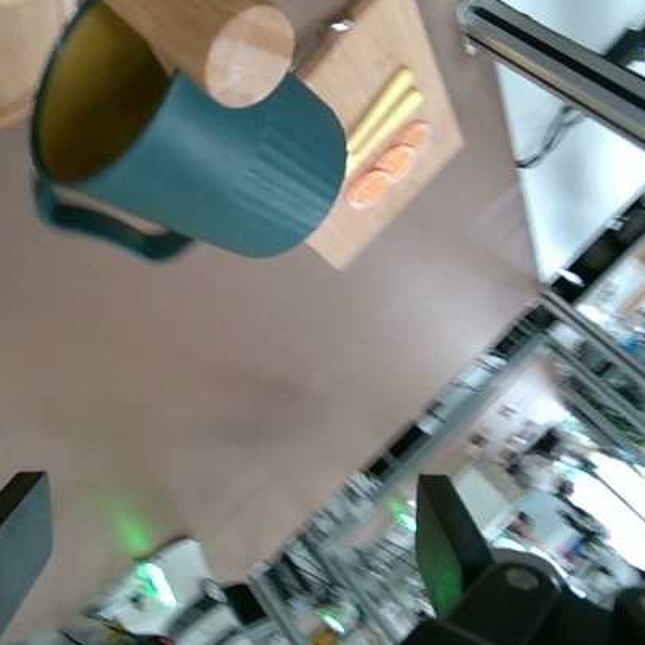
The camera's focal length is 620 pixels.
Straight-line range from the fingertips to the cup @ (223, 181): 93 mm.
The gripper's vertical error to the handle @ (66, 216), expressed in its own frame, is 78 mm up.
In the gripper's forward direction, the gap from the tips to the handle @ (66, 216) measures 61 mm.
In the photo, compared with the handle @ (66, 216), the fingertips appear lower.
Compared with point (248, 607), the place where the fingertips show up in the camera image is higher.
